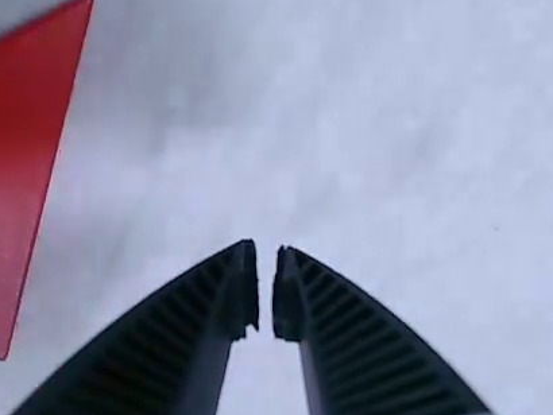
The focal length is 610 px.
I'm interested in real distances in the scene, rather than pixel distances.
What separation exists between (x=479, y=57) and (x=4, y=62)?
0.12 m

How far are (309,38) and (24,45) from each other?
0.227ft

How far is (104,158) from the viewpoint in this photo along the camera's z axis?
0.16 m

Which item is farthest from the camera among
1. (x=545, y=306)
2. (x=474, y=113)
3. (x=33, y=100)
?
(x=545, y=306)

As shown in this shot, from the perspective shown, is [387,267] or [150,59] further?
[387,267]

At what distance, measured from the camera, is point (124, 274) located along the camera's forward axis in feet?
0.55

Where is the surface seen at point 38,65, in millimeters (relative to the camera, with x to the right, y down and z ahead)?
(-56, -34, 143)

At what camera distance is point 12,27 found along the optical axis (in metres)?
0.14

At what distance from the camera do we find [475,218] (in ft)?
0.61

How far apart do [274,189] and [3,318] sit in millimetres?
79

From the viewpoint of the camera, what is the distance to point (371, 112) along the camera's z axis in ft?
0.55

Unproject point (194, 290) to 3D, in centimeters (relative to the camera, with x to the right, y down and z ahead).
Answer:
(-1.5, 1.5, 11.3)

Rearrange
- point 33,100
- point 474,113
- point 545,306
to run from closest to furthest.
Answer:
point 33,100
point 474,113
point 545,306

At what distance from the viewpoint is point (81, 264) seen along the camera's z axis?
0.539ft

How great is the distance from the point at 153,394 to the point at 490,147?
12.7 centimetres

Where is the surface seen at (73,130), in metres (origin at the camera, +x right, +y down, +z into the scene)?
(-0.051, -0.019, 0.151)

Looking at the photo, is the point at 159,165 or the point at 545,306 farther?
the point at 545,306

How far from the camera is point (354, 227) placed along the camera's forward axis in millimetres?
179

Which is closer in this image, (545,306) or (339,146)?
(339,146)

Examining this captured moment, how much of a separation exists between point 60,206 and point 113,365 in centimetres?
7.4

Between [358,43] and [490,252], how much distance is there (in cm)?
8.0

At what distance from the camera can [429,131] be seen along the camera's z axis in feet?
0.57

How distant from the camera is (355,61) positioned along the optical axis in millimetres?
161
